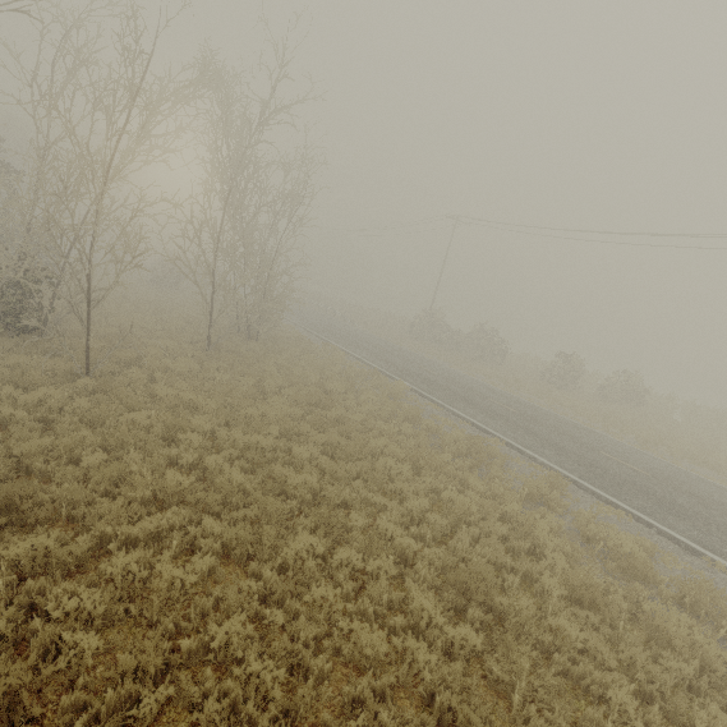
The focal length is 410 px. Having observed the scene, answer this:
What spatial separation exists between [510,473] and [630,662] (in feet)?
21.3

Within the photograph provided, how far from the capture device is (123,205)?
16024 millimetres

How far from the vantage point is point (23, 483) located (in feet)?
21.8

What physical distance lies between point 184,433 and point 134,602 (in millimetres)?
4784

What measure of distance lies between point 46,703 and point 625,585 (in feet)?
31.1

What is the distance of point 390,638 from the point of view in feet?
19.1

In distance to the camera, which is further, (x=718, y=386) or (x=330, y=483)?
(x=718, y=386)

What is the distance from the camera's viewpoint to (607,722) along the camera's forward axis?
5303mm

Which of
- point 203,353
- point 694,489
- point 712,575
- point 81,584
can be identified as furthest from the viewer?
point 203,353

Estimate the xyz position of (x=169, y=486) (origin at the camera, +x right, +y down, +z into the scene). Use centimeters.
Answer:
(-356, 226, 734)

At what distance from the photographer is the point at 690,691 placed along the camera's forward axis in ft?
20.0

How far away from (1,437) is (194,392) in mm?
5109

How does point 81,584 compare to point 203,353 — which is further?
point 203,353

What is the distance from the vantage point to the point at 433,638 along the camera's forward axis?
5.83m

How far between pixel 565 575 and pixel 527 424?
1073 cm

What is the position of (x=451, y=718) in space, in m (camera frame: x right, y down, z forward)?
(1.07, 4.33, 4.87)

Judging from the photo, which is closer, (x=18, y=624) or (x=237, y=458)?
(x=18, y=624)

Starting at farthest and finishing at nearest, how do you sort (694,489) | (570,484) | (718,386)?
(718,386), (694,489), (570,484)

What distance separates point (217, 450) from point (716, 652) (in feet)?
33.2

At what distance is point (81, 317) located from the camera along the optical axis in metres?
11.9

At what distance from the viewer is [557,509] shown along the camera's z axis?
10.4 meters

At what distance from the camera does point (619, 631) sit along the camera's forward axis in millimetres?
7032
